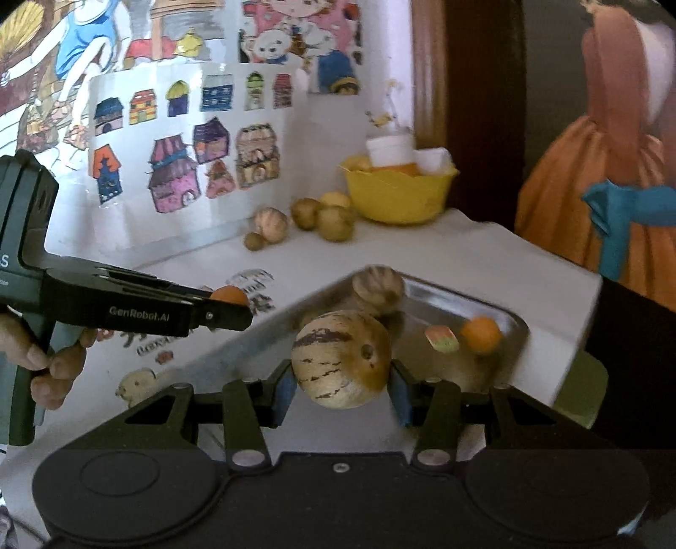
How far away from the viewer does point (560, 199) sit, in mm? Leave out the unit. 577
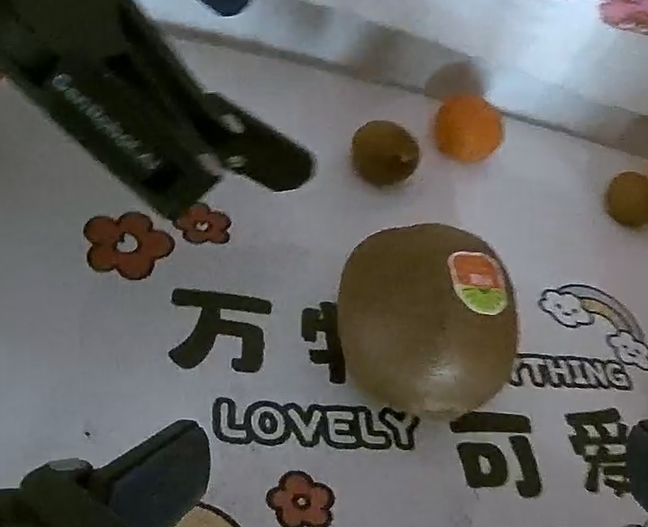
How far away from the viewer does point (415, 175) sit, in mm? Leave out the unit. 303
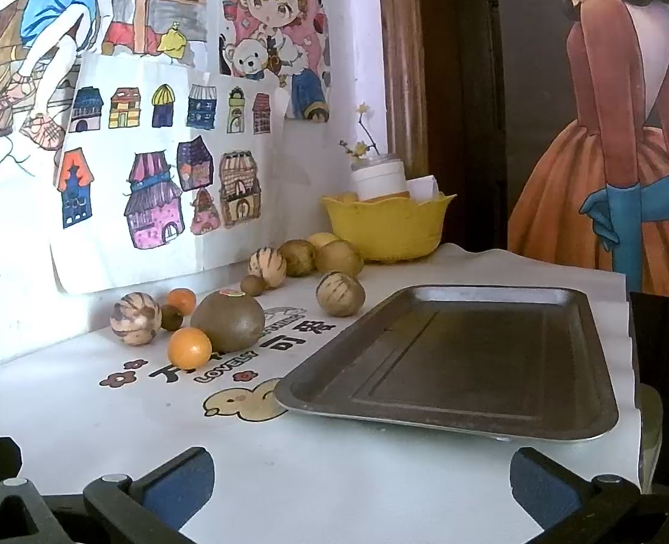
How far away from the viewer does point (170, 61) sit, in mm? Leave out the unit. 497
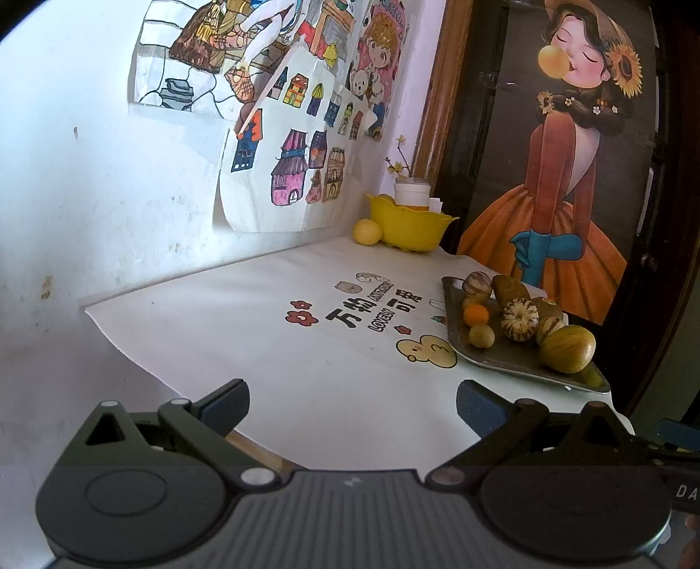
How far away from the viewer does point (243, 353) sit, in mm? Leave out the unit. 231
